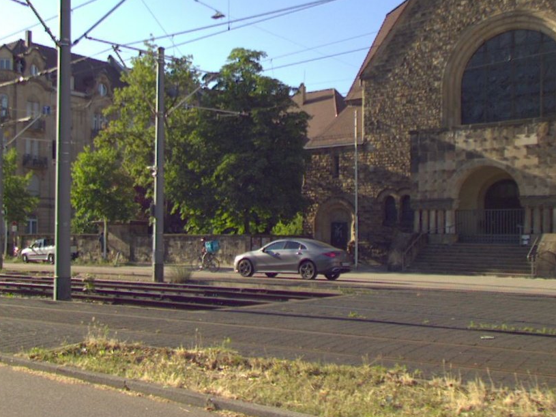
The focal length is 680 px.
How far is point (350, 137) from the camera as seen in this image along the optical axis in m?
42.4

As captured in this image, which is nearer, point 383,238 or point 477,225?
point 477,225

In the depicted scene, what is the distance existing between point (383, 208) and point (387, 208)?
0.30m

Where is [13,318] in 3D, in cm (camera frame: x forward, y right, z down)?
(1071, -434, 175)

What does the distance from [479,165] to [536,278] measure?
6341 millimetres

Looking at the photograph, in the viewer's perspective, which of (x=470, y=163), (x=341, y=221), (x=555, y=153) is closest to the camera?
(x=555, y=153)

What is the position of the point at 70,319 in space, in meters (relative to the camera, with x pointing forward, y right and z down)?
(10.41, -3.27, 1.70)

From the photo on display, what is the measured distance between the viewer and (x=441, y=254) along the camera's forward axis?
33.3m

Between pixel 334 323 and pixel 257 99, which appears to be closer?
pixel 334 323

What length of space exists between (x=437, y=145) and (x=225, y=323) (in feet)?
85.1

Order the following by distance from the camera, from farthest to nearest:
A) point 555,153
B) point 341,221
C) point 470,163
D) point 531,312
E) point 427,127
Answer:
point 341,221, point 427,127, point 470,163, point 555,153, point 531,312

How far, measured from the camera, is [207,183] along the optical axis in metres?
42.4

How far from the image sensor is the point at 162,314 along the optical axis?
37.5ft

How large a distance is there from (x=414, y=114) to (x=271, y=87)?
8115 mm

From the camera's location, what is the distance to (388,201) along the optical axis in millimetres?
40086

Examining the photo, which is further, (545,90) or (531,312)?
(545,90)

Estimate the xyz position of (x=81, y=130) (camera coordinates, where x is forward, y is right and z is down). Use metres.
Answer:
(69.44, -20.57, -8.02)

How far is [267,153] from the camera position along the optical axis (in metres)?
38.8

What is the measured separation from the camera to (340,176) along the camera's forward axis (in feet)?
136

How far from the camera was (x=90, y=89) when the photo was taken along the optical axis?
71158mm

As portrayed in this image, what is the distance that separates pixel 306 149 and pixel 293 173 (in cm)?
369

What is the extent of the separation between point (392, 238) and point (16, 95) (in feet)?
134

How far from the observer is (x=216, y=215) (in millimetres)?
42253
